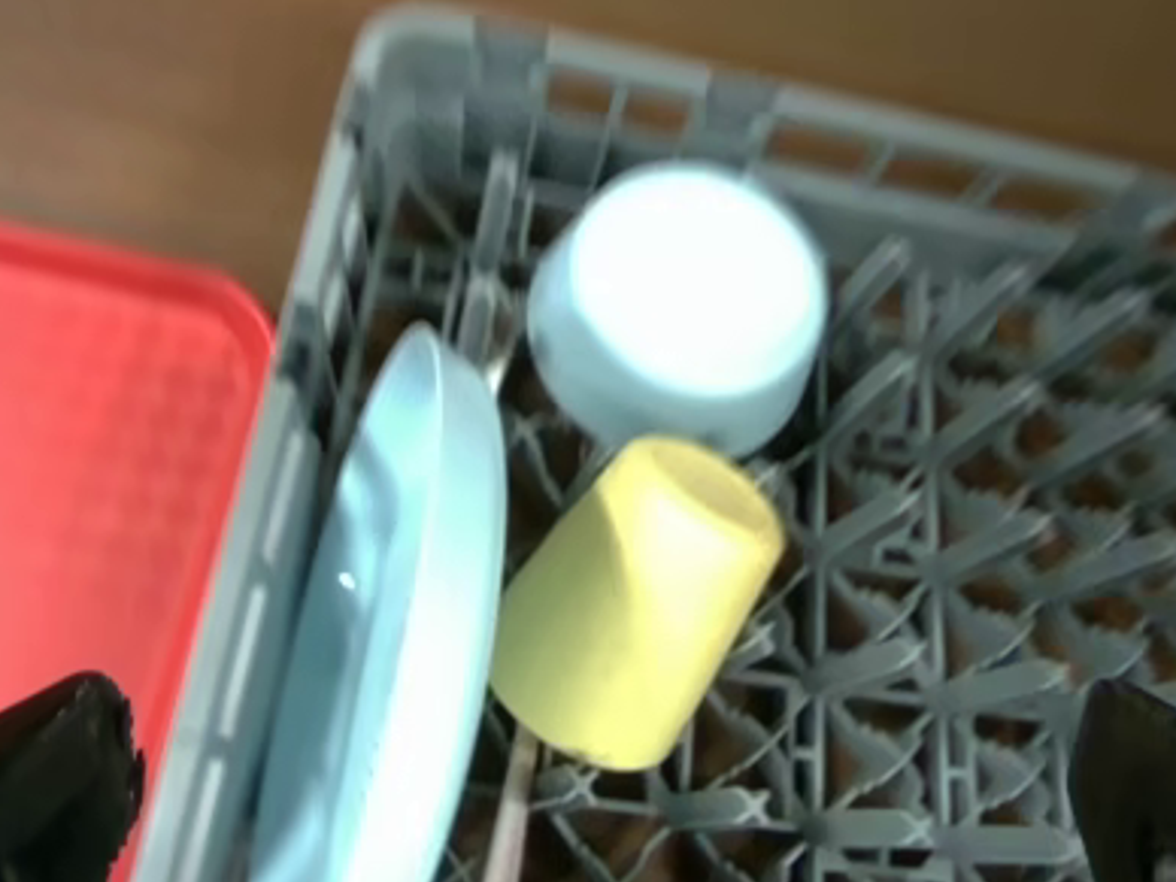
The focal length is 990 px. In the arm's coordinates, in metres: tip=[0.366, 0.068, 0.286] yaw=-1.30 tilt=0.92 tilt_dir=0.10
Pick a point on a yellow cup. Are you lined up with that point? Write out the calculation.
Yellow cup: pixel (631, 592)
Going straight down, the gripper lands at: (470, 794)
Error right in the picture ≈ 0.048 m
Error up in the picture ≈ 0.058 m
Picture right, in the arm's axes = (cos(yaw), sin(yaw)) = (cos(-1.30), sin(-1.30)) = (0.267, -0.964)
Picture up, in the arm's axes = (-sin(yaw), cos(yaw)) = (0.964, 0.267)
Move = error right × picture right + error up × picture up = 0.048 × (0.267, -0.964) + 0.058 × (0.964, 0.267) = (0.069, -0.031) m
Target = tip + move = (0.366, 0.068) + (0.069, -0.031) = (0.435, 0.037) m
Distance to move = √(0.069² + (-0.031)²) = 0.076 m
Lined up (within 0.02 m)? 0.076 ≥ 0.02, so no
